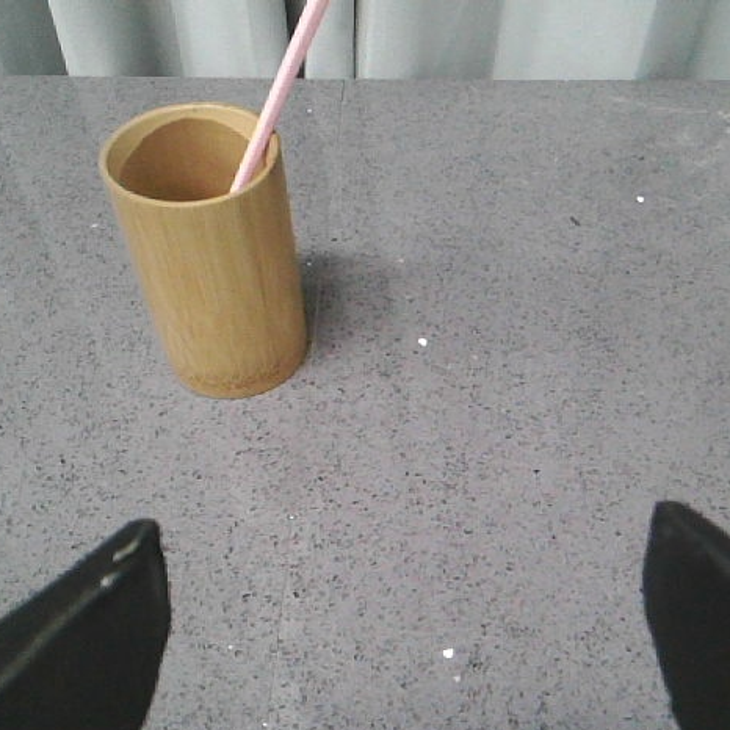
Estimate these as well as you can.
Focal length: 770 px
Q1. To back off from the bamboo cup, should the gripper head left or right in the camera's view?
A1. Right

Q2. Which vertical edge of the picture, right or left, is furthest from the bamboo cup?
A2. Right

